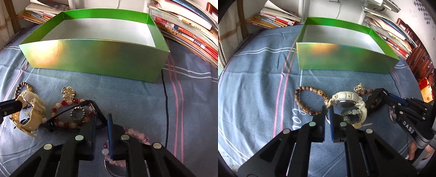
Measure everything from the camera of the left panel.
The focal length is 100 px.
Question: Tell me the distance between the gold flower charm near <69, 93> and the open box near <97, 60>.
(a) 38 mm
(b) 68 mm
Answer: b

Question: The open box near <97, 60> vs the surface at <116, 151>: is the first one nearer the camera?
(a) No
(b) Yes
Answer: a

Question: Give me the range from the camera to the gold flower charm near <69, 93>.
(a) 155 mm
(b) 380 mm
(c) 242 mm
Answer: a

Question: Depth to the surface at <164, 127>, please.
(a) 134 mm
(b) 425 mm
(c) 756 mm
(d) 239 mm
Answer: a

